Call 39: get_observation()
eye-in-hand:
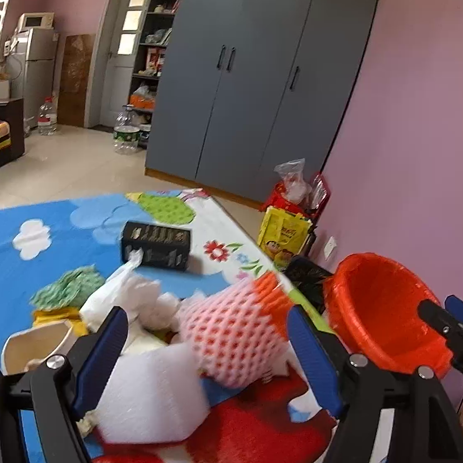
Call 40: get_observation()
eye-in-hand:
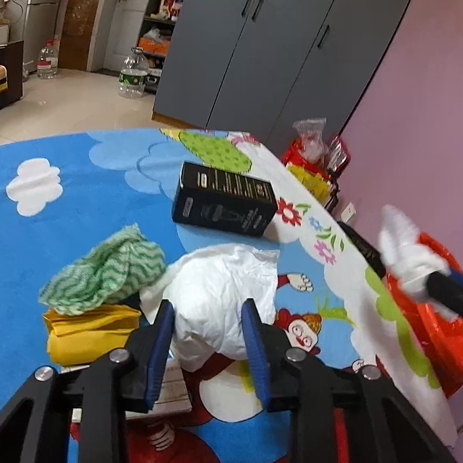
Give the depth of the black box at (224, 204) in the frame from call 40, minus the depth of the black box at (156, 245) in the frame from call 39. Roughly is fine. -9 centimetres.
